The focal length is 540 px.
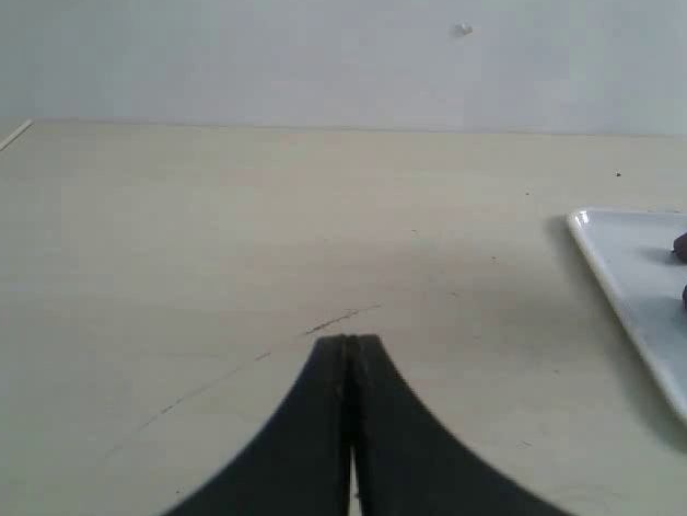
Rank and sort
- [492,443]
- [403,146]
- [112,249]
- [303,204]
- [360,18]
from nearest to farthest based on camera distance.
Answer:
[492,443] < [112,249] < [303,204] < [360,18] < [403,146]

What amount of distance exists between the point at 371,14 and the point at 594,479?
49.9 cm

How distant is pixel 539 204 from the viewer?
0.542 m

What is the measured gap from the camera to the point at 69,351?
363mm

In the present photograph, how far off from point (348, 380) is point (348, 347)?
0.042 feet

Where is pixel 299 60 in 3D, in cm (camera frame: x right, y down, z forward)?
(-5.2, -23.1, 62.3)

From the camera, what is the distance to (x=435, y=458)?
0.237 ft

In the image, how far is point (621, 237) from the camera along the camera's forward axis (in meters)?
0.493

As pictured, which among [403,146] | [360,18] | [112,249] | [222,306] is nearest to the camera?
[222,306]

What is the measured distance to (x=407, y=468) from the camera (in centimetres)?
7.0

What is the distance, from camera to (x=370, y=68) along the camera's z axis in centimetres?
63.1

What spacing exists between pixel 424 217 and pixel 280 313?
0.188 metres

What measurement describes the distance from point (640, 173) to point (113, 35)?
0.611 m

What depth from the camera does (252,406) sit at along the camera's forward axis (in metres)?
0.331

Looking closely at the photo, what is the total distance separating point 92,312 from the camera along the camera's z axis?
39.4 centimetres

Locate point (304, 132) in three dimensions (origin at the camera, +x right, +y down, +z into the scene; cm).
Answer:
(-4.9, -15.9, 67.4)

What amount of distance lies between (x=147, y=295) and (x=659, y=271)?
0.412 metres

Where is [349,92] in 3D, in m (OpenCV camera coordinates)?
(0.007, -0.202, 0.650)

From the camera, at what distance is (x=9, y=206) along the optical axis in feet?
1.664

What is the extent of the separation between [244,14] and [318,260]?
1.038 ft

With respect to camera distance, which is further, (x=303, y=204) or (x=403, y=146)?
(x=403, y=146)

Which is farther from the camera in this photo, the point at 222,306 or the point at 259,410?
the point at 222,306
